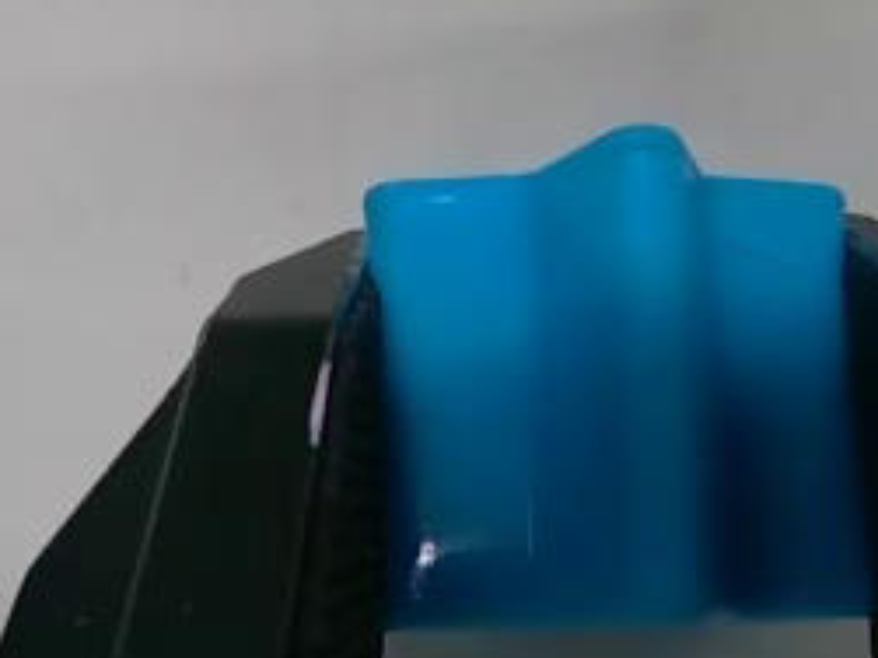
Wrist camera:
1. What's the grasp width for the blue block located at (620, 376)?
about 1.1 inches
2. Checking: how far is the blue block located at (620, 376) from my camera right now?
about 3.3 inches
